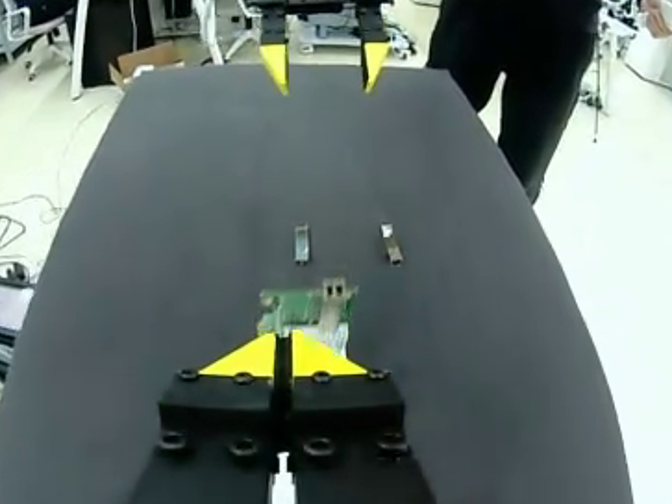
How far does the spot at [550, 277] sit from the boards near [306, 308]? Approx. 0.356 m.
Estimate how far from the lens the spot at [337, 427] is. Approx. 0.077 m.
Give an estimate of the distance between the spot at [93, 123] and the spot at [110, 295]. Approx. 1.957 m.
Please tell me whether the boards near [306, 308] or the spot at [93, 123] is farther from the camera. The spot at [93, 123].
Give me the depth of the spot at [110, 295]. Approx. 0.394 m.
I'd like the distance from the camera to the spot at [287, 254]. Approx. 0.455 m.
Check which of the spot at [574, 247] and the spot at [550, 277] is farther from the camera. The spot at [574, 247].
